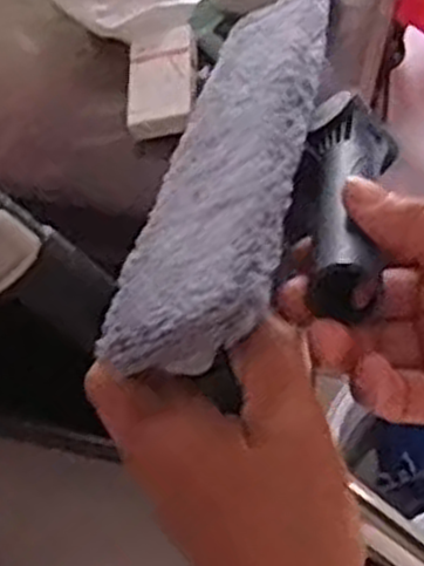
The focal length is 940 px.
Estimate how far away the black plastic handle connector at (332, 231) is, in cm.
32.8
